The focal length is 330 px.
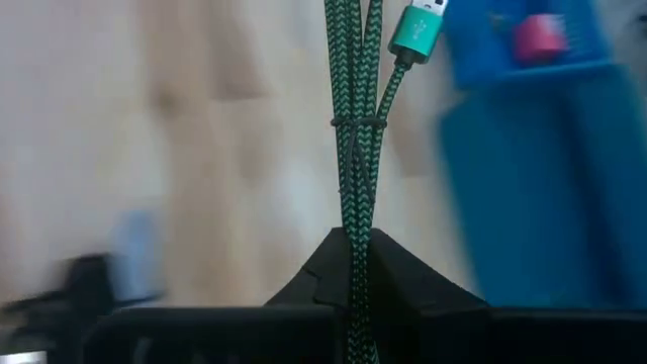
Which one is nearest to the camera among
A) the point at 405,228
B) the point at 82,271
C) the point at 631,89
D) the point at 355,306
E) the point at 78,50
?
the point at 355,306

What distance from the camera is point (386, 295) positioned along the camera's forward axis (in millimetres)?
74

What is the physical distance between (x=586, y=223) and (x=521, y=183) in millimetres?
98

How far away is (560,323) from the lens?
0.036m

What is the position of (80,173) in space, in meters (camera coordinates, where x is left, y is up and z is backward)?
(0.152, 0.006, -0.203)

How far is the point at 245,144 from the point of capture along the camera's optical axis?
24.0 cm

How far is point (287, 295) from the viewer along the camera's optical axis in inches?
2.48

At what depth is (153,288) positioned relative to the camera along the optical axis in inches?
8.05

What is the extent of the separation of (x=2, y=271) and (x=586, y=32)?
1.665ft

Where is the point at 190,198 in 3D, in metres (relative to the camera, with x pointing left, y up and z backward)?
(0.091, -0.010, -0.222)

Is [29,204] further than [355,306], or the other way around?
[29,204]

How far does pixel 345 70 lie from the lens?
0.321 ft

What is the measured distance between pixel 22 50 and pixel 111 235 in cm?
12.7

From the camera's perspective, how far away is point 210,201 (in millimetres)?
227

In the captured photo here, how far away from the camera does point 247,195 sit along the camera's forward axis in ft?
0.773

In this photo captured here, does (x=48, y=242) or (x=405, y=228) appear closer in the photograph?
(x=48, y=242)

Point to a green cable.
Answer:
[355,152]

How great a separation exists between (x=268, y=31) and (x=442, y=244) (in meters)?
0.229
